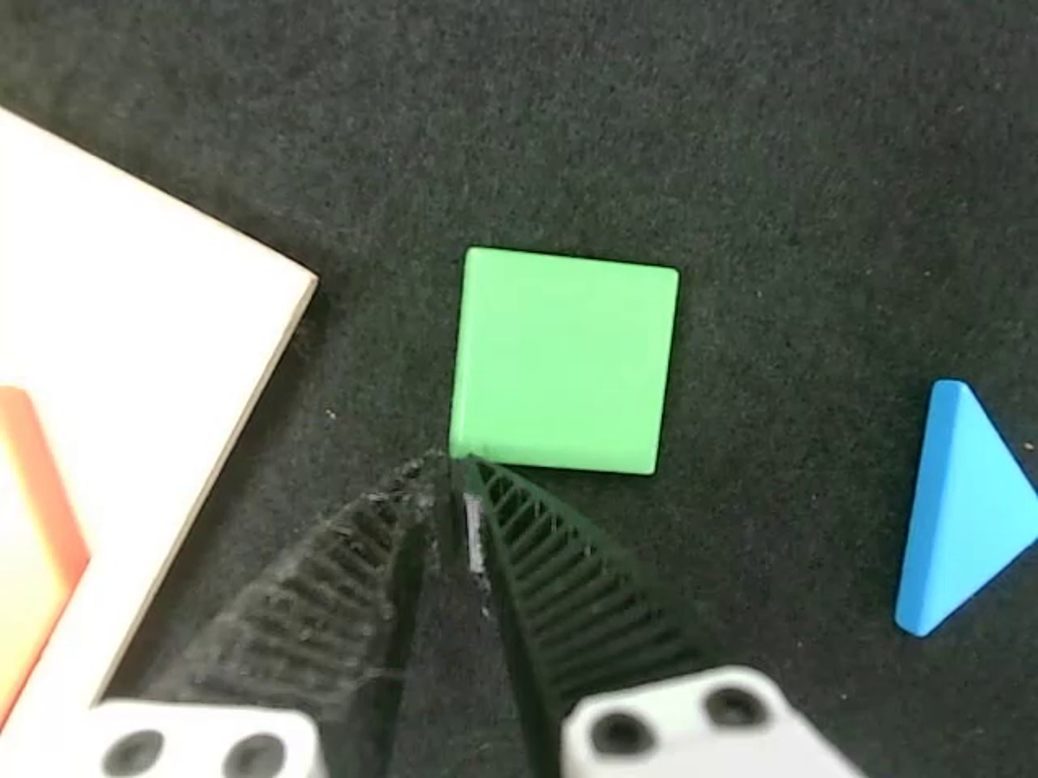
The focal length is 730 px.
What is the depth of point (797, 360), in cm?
13.8
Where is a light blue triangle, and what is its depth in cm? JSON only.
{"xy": [957, 503], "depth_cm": 13.6}
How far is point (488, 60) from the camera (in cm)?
12.5
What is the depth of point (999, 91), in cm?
13.6
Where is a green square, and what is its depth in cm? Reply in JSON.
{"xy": [565, 360], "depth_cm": 12.5}
